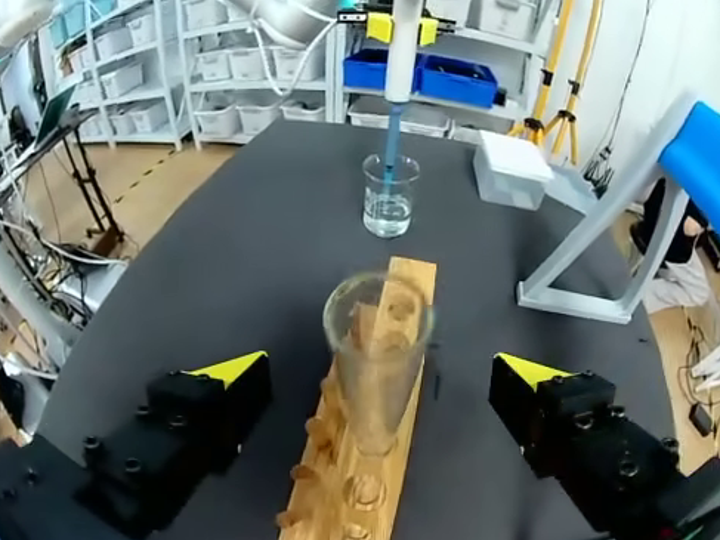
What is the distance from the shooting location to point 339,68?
150.2 centimetres

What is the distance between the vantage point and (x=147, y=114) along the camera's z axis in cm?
205.0

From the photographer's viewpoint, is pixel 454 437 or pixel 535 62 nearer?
pixel 454 437

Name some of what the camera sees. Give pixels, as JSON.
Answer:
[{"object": "wooden rack", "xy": [345, 530]}]

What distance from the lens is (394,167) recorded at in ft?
1.124

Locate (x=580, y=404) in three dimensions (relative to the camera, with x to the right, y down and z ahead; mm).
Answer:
(57, 37, 62)

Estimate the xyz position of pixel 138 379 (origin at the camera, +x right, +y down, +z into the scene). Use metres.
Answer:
(-0.221, 0.112, 0.237)

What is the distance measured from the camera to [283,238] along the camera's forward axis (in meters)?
0.371

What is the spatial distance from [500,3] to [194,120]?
220.9cm

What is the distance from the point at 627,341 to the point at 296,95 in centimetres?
230.5

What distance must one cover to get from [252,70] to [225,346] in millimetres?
1977

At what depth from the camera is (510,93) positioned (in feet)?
5.696

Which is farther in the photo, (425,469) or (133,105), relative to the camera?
(133,105)

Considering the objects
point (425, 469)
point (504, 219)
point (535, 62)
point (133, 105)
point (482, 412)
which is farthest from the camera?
point (133, 105)

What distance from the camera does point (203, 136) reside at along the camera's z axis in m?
2.060

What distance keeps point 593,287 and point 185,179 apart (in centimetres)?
223.9

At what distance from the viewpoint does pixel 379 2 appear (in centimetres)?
26.1

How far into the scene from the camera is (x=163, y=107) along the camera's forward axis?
7.165 ft
